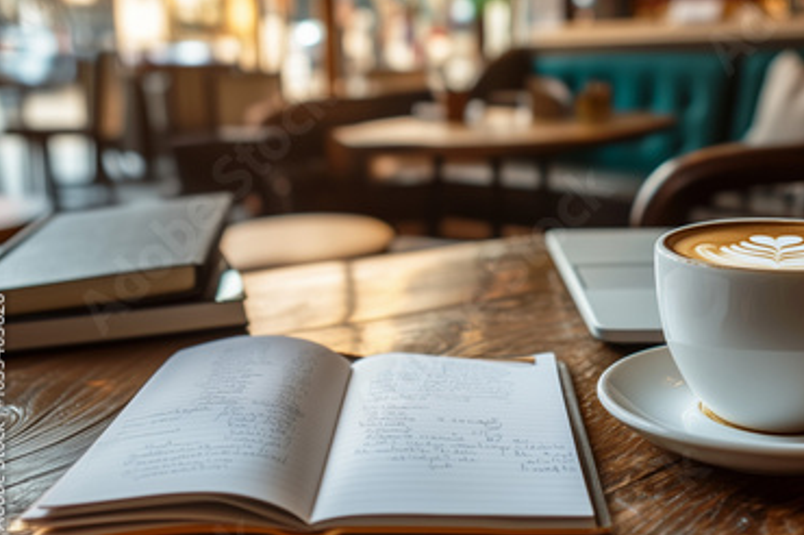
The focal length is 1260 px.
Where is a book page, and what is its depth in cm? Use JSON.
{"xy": [220, 427], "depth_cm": 54.0}
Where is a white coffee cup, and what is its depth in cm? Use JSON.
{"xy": [779, 316], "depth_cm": 51.7}
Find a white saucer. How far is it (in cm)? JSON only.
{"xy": [750, 451], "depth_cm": 51.3}
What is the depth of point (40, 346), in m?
0.650
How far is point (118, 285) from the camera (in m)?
0.646
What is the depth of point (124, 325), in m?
0.654
